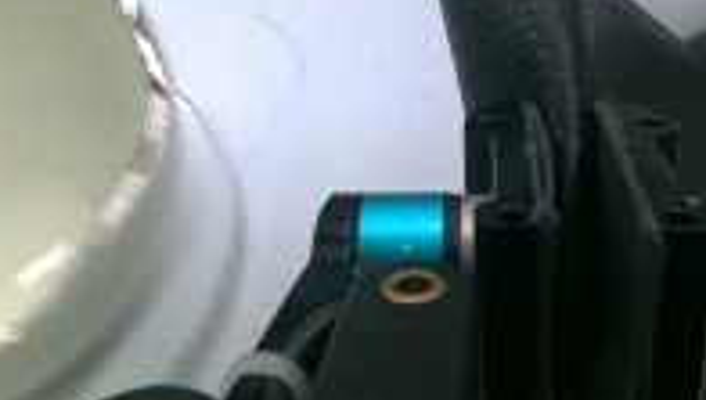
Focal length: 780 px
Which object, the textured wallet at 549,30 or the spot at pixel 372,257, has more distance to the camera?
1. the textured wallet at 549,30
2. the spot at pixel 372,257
1
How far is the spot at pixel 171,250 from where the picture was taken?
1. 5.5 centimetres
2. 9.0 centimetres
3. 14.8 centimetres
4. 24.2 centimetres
4
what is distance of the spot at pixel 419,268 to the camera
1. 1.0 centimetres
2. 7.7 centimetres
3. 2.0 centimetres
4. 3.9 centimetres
2
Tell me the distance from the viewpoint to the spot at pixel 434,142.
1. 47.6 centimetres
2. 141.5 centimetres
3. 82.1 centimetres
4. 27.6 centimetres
4
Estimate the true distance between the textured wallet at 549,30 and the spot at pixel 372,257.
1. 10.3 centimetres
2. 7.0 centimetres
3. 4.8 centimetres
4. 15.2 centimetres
3
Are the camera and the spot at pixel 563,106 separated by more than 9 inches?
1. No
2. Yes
1
